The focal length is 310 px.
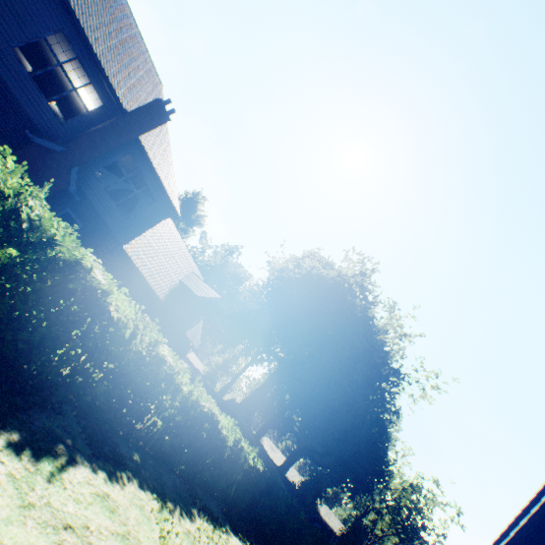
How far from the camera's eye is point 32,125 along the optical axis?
39.1 ft

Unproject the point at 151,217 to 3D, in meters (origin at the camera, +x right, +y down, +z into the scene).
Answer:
(-6.63, -3.04, 16.94)

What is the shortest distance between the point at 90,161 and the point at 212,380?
3739cm

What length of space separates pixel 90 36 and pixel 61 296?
11795 millimetres

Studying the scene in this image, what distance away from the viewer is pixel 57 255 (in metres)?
5.91

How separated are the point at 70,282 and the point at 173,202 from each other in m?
12.0

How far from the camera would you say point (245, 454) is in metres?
14.1

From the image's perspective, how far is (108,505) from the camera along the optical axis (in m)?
5.76

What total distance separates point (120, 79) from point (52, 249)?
11890 millimetres

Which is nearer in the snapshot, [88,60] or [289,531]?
[88,60]

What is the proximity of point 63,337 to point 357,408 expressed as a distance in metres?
47.3

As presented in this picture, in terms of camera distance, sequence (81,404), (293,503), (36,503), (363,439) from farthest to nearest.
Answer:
(363,439)
(293,503)
(81,404)
(36,503)

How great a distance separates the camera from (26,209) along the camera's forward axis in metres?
5.35

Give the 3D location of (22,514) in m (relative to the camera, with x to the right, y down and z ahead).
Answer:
(-3.33, 3.20, 4.25)

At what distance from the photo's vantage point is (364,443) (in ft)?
172

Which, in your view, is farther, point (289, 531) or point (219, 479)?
point (289, 531)

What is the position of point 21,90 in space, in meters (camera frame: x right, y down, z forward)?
(-9.50, -6.91, 11.25)

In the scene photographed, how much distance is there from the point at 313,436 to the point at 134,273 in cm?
4980

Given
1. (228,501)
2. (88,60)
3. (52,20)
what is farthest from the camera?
(228,501)

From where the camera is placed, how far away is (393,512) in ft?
201

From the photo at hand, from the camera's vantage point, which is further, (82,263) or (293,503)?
(293,503)

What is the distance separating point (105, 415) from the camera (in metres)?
7.85

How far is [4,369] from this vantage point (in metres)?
5.70
